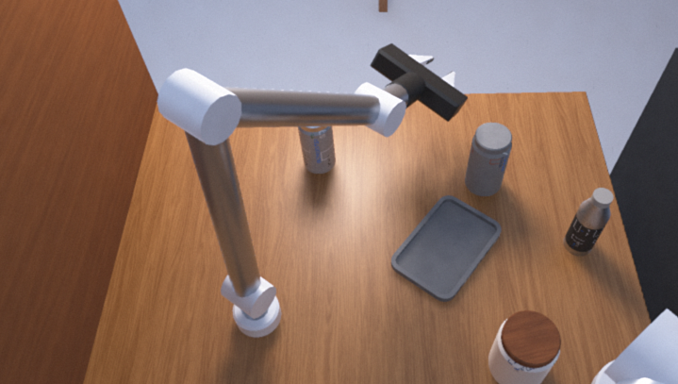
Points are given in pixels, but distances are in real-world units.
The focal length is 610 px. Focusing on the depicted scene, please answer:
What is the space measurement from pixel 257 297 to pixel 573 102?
0.767 meters

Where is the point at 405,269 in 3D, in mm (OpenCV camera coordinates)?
(114, 132, 1031)

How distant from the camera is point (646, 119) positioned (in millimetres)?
1287

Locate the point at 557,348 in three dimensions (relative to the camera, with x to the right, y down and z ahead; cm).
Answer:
(30.0, 21.4, 82.2)

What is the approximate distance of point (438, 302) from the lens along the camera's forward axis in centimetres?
99.7

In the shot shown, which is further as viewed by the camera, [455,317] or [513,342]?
[455,317]

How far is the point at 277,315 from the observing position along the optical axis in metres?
0.970

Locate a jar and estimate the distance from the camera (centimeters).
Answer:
(524, 351), 82.2 centimeters

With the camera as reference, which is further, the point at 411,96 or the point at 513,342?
the point at 411,96

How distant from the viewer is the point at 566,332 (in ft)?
3.129

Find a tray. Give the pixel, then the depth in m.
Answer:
(446, 247), 1.051 m

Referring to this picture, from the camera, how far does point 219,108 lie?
60.0 centimetres

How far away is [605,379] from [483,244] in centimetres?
28.8

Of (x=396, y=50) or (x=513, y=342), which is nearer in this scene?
(x=513, y=342)

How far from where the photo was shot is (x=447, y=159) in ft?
3.818

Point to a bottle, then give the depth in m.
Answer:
(588,223), 0.949 m

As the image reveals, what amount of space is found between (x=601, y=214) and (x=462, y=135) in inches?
13.48

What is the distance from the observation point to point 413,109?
1242mm

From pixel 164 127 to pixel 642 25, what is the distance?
2.042m

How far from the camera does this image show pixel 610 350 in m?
0.933
